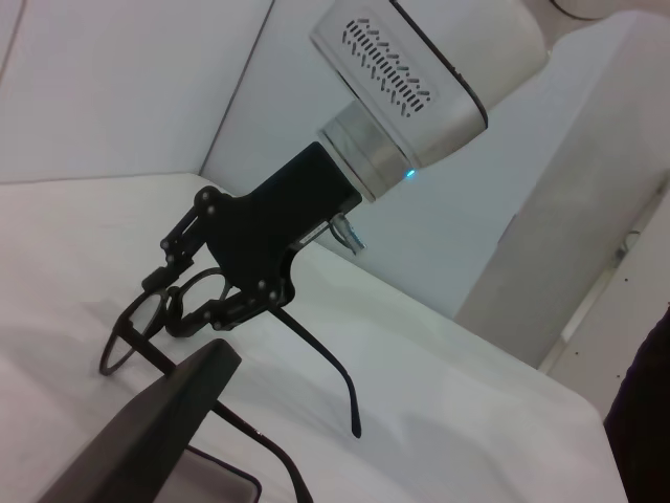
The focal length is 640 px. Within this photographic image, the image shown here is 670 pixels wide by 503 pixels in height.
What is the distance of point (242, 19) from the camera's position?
751mm

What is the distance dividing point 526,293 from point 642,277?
0.30 m

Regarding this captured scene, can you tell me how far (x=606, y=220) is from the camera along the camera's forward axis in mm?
1717

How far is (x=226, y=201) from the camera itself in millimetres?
377

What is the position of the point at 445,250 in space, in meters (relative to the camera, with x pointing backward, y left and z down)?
(-0.824, -0.151, -0.005)

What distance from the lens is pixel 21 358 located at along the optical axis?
36.2 cm

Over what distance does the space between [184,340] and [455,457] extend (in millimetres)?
225

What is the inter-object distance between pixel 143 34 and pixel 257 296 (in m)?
0.34

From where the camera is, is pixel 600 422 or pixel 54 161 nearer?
pixel 54 161

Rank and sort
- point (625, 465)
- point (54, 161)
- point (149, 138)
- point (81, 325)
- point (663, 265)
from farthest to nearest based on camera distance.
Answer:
point (663, 265) → point (625, 465) → point (149, 138) → point (54, 161) → point (81, 325)

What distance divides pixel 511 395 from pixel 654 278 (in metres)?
1.16

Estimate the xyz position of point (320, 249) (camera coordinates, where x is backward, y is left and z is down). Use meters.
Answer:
(-0.846, 0.010, -0.006)

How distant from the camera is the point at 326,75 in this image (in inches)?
32.01

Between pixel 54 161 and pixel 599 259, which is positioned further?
pixel 599 259

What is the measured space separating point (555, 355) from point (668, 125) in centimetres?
67.5

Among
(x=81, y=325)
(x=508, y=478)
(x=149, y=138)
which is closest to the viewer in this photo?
(x=81, y=325)

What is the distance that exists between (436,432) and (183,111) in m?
0.47

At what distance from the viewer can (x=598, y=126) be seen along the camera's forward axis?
159.7 cm

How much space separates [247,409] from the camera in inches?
16.56

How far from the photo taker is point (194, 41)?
68.9cm

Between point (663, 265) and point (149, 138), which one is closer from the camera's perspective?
point (149, 138)

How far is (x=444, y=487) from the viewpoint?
447 mm

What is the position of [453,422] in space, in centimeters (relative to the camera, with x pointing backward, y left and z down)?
(-55.1, -10.8, 14.5)
